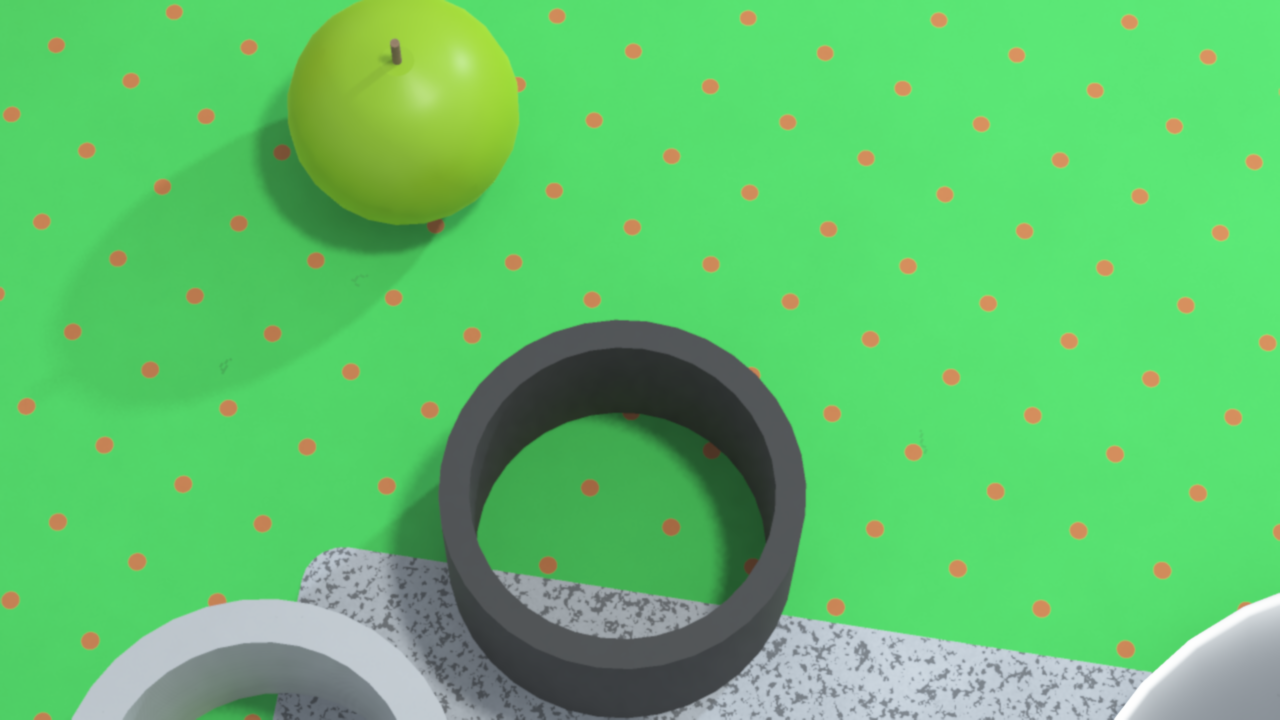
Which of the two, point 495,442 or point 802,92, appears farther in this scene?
point 802,92

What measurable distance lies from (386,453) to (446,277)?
0.053 m

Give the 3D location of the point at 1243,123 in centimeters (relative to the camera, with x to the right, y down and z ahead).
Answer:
(16.8, -6.6, 84.1)

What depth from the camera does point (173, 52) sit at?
844 millimetres

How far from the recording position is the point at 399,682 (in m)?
0.730

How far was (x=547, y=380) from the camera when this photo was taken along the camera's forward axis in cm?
77.0

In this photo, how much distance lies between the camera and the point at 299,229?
32.50 inches

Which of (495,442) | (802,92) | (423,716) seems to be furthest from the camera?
(802,92)

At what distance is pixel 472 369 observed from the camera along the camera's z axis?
2.662ft

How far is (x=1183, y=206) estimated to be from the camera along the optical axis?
2.728ft

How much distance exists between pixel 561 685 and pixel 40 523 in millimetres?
148

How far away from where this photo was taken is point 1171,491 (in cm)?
80.2

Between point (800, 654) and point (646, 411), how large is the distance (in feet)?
0.252

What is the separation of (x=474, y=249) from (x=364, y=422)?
0.058 m

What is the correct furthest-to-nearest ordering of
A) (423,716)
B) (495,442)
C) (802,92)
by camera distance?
(802,92)
(495,442)
(423,716)

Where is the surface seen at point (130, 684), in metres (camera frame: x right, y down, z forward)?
(-0.123, 0.078, 0.729)

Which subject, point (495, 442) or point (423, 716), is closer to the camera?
point (423, 716)

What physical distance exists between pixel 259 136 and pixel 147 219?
0.039 metres

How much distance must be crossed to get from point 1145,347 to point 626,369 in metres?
0.145

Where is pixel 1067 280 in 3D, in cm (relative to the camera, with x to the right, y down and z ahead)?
(11.6, -2.2, 82.3)

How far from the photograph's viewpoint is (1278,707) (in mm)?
769

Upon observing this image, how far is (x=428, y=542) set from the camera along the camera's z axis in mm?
794
